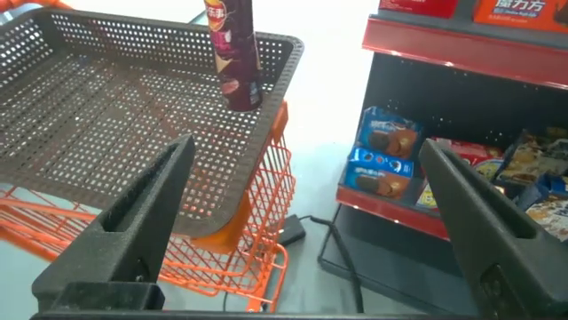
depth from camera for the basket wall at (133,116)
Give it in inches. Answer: Depth: 17.6 inches.
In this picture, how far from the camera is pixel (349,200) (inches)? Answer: Somewhere near 27.2 inches.
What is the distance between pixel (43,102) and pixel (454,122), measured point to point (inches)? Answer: Approximately 31.0 inches.
